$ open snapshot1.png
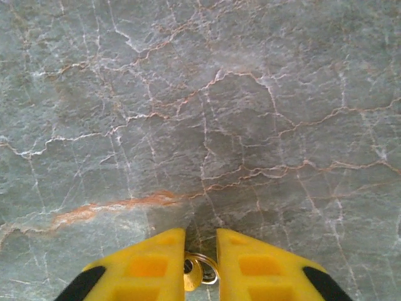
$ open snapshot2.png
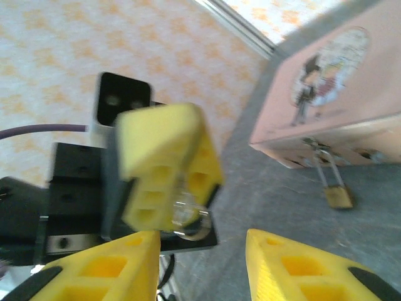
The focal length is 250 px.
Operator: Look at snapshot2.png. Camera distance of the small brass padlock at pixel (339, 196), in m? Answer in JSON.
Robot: {"answer_m": 0.288}
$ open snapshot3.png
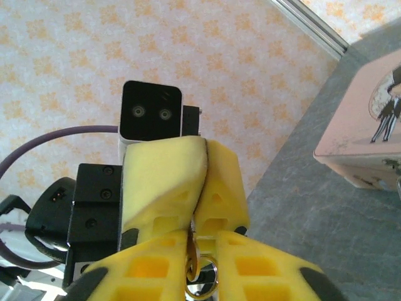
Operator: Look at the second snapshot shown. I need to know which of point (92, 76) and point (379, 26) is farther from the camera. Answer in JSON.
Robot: {"answer": "point (92, 76)"}
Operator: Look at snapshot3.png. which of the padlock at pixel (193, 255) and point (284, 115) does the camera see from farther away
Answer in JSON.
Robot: {"answer": "point (284, 115)"}
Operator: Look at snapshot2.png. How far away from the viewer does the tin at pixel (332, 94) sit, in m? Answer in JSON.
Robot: {"answer_m": 0.284}
